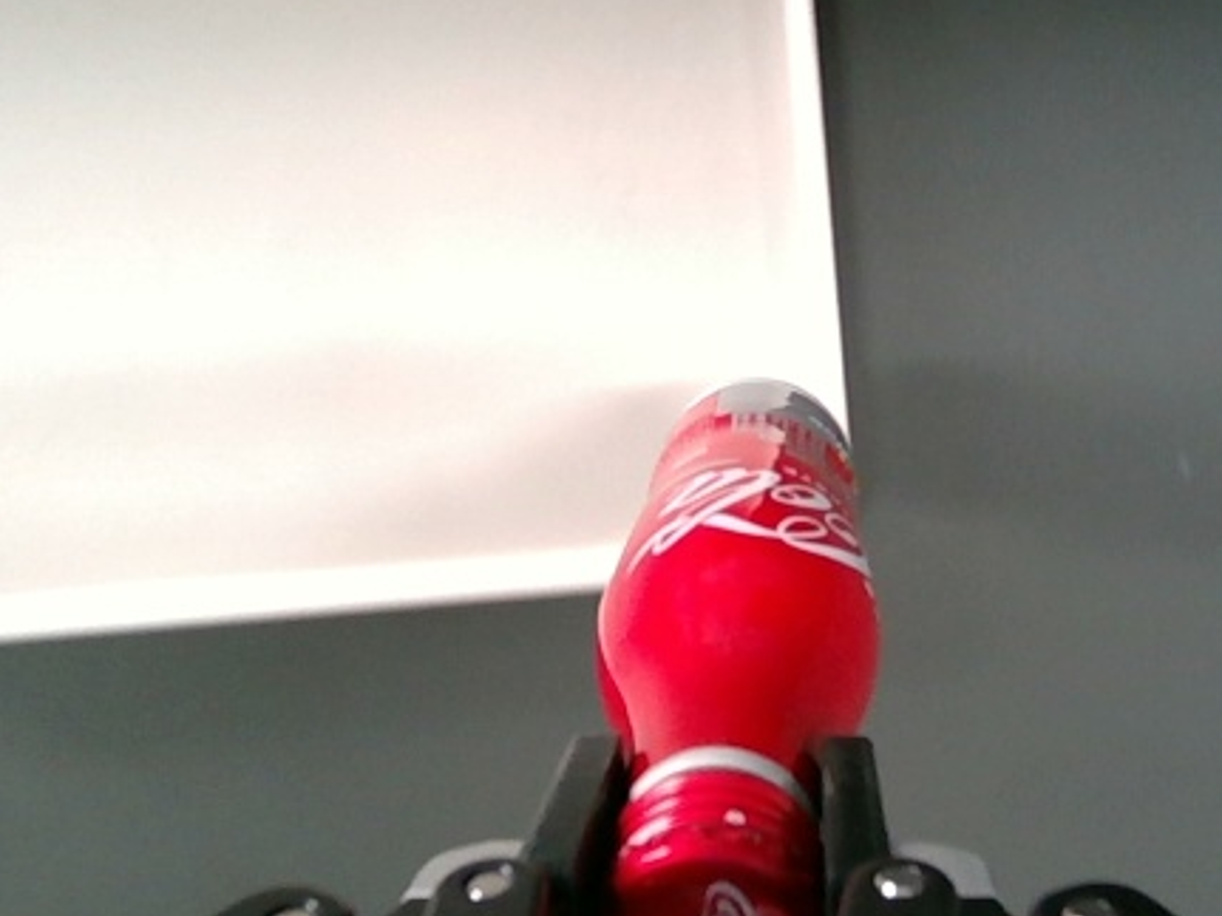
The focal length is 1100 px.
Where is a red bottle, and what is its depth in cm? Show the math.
Location: (741, 605)
Opposite edges: (608, 710), (863, 710)
Size in pixels = 863 - 608 = 255 px
Physical size ≈ 4.1 cm
Depth = focal length · physical size / size in pixels = 1100 · 4.1 / 255 = 17.7 cm
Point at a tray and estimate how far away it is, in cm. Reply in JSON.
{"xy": [344, 148], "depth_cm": 36.5}
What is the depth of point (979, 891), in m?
0.12
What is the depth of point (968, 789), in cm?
43.4
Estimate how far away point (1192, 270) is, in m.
0.38
